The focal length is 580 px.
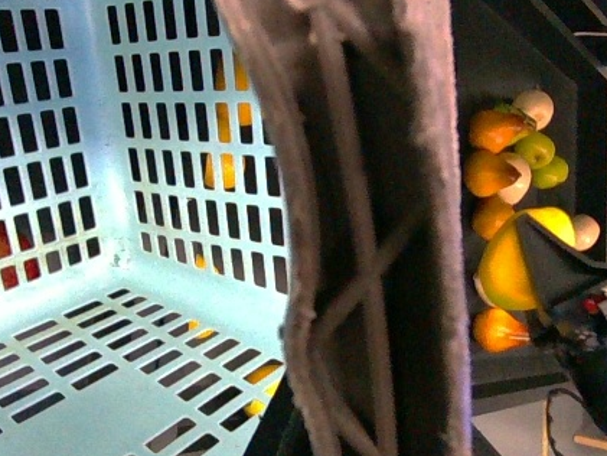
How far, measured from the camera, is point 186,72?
303 mm

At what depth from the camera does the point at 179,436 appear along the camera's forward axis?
24.8cm

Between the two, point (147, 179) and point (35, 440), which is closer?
point (35, 440)

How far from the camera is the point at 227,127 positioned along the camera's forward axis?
0.30 meters

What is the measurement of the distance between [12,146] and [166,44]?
101 mm

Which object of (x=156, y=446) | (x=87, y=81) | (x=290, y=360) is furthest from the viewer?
(x=87, y=81)

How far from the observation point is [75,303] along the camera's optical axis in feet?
1.13

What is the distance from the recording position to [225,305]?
0.33 m

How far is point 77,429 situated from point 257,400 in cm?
8.1

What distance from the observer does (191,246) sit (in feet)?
1.12

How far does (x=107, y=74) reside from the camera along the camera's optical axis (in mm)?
335

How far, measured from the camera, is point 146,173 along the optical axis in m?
0.34

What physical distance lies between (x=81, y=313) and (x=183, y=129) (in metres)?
0.13

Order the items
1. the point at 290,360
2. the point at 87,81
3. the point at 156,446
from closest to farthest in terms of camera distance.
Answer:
the point at 290,360 → the point at 156,446 → the point at 87,81

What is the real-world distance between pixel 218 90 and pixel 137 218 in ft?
0.36

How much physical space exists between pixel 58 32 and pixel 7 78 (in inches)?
1.53

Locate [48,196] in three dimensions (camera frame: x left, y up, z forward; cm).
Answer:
(14.7, 1.8, 32.8)

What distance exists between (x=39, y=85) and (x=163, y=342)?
0.16m

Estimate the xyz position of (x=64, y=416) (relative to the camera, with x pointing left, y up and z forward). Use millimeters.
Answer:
(109, -86, 258)

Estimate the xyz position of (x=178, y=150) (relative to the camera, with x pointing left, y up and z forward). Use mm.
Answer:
(71, 44, 325)

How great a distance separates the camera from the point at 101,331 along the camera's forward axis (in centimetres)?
32.0

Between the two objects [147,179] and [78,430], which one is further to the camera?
[147,179]
